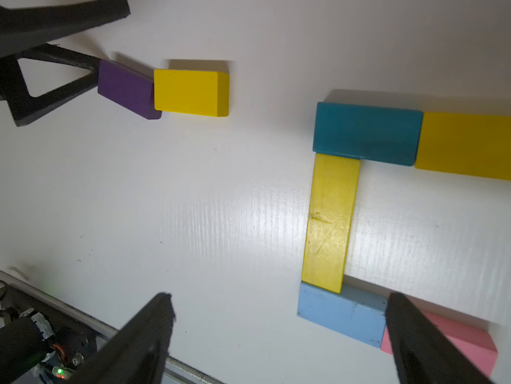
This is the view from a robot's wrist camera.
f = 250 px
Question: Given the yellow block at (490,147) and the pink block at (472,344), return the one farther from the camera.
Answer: pink block

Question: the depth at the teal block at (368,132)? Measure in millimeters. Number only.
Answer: 148

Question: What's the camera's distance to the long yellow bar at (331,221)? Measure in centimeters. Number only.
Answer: 16.9

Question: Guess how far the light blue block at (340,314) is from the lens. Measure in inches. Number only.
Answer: 6.9

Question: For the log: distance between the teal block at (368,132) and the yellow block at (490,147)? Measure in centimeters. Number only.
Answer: 6.0

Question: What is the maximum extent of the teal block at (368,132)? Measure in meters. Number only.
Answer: 0.059

